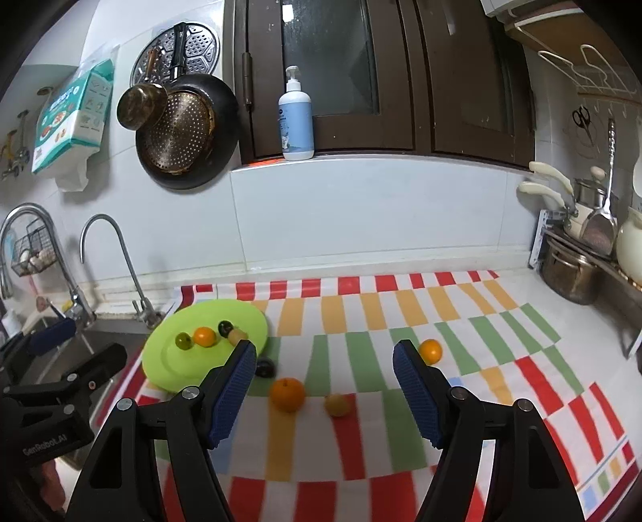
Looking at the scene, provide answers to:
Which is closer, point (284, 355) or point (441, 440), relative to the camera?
point (441, 440)

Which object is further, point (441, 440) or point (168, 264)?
point (168, 264)

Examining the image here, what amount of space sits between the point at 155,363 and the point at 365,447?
316mm

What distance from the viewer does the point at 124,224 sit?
0.421 meters

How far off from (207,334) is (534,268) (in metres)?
0.768

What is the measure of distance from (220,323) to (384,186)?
37.0 centimetres

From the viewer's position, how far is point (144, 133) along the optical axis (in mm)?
303

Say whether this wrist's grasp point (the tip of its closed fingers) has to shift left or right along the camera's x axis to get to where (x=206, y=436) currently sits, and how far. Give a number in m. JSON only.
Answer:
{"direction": "left", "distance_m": 0.037}

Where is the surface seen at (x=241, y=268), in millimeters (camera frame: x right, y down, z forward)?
(-172, -17, 492)

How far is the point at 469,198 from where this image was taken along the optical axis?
44.2 centimetres

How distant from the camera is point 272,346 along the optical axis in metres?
0.355

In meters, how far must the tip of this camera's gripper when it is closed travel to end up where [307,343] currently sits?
0.239

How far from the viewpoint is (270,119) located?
0.414 metres

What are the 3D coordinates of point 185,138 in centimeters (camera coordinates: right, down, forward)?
(-23.5, -23.3, 32.1)

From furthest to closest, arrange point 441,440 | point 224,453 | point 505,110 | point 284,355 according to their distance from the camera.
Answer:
point 505,110 → point 284,355 → point 224,453 → point 441,440

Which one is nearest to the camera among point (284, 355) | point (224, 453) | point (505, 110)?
point (224, 453)

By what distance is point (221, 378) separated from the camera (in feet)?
0.268

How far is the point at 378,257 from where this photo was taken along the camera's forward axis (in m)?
0.492

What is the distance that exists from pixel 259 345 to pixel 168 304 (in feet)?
0.968

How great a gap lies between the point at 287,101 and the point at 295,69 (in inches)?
2.69

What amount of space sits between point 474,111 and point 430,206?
0.285 metres

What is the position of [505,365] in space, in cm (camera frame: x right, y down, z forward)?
(26.0, 12.8, 26.9)

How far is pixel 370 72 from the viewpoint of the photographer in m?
0.380

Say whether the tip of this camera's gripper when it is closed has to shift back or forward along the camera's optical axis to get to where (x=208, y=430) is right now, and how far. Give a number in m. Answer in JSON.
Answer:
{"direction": "back", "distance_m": 0.071}

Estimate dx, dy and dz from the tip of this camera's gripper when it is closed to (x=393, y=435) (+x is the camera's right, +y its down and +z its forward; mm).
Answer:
(72, 132, 88)

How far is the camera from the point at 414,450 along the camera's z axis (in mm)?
196

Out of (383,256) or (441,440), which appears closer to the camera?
(441,440)
